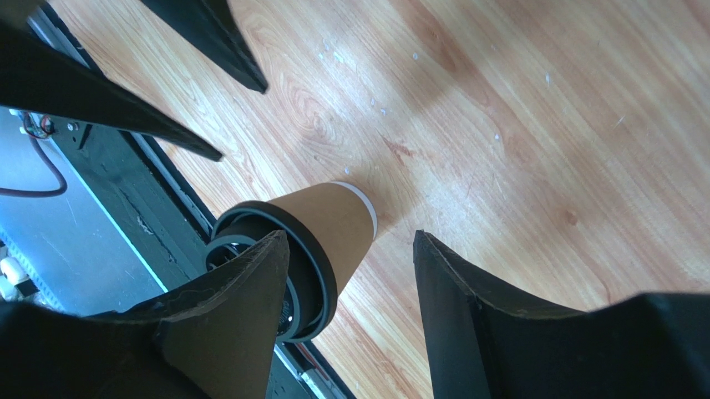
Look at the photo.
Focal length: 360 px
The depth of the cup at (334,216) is 219 mm.
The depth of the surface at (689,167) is 175 mm.
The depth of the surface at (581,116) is 189 mm.
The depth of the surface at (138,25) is 323 mm.
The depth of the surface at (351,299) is 314 mm.
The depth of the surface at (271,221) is 192 mm.
